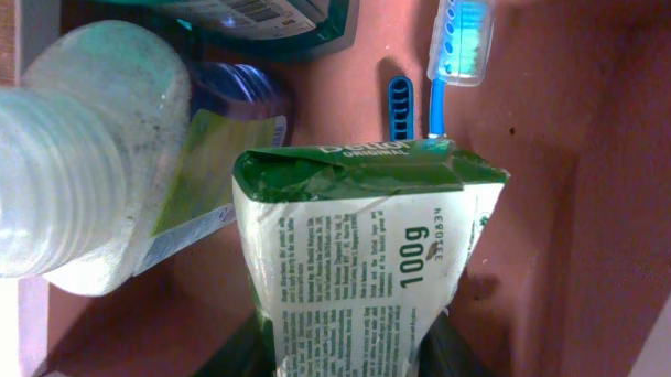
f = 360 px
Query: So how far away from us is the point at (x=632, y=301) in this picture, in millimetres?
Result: 103 mm
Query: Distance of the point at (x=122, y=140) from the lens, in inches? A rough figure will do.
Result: 3 in
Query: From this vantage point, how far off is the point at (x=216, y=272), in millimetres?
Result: 209 mm
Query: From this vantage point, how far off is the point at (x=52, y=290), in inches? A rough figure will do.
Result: 5 in
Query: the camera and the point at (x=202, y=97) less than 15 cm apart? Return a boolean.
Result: true
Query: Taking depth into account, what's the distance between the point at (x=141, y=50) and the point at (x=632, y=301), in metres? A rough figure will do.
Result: 0.15 m
